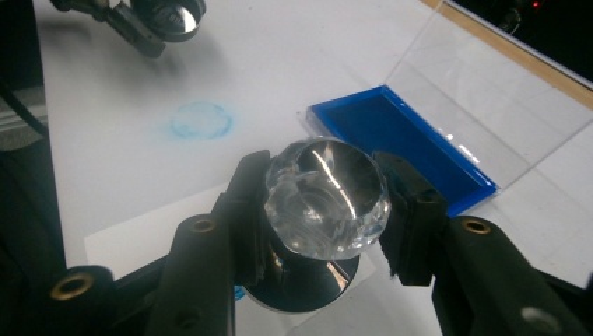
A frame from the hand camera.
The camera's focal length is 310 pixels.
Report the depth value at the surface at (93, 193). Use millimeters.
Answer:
198 mm
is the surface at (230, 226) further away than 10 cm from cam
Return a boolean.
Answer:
false
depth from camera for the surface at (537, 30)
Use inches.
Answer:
62.8 in
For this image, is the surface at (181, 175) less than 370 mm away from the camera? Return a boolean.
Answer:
true
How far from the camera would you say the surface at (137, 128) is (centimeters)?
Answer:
23.8 cm
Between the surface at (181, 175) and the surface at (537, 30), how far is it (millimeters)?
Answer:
2070 mm
